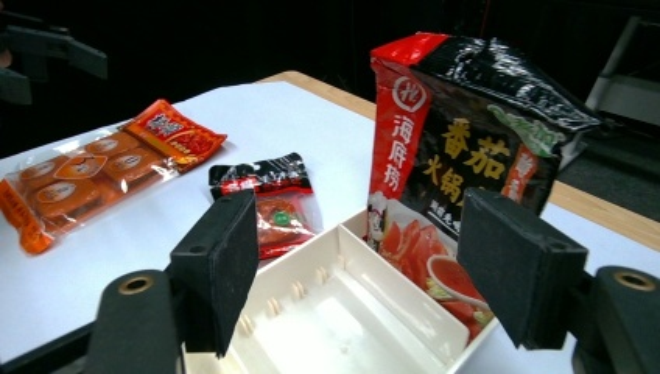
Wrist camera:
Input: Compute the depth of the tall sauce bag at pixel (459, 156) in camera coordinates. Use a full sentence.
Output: The camera sees the tall sauce bag at pixel (459, 156) at a depth of 199 mm.
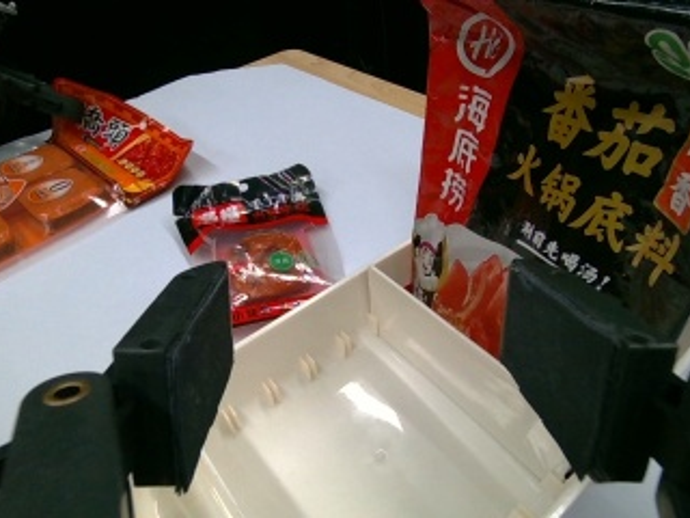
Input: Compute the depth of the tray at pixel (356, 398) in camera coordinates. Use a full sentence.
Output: The camera sees the tray at pixel (356, 398) at a depth of 260 mm.
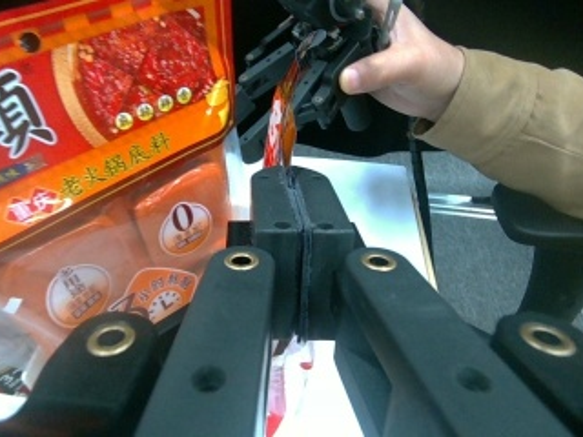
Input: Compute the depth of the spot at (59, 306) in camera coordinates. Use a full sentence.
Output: The camera sees the spot at (59, 306) at a depth of 192 mm.
